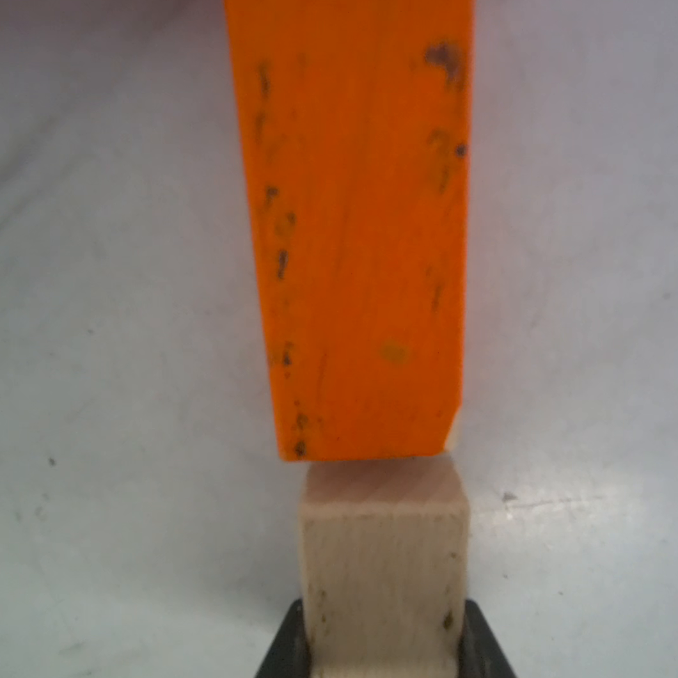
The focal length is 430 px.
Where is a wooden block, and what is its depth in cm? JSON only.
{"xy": [405, 631], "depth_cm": 7.3}
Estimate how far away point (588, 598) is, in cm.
9.3
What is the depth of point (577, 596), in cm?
9.3
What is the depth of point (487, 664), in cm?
7.3
